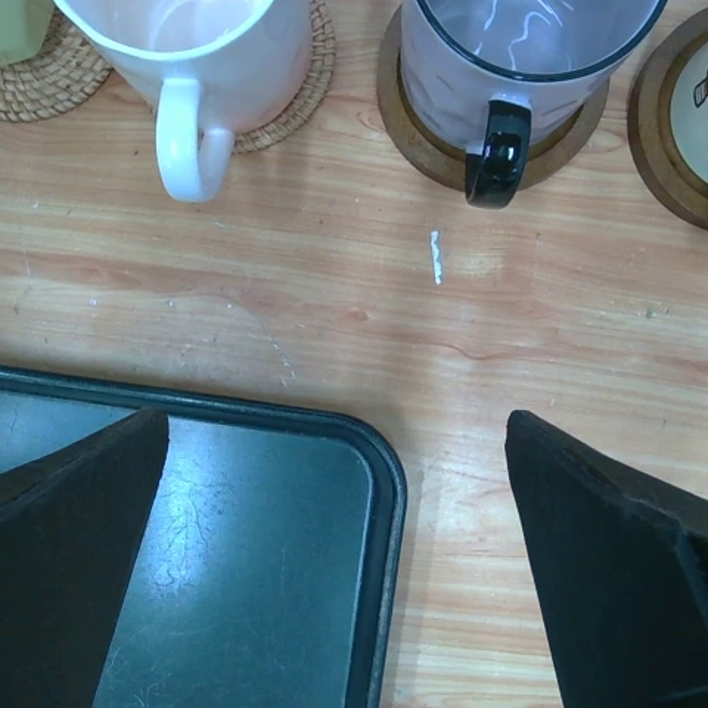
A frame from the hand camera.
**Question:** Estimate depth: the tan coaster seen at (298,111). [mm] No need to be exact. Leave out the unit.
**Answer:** 276

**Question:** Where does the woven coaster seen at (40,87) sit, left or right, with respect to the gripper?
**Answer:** left

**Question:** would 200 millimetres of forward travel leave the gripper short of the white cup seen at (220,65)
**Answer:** Nope.

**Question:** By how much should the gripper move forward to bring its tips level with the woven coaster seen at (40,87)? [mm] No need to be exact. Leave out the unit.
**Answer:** 198

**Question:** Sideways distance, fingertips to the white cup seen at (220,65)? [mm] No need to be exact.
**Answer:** left by 41

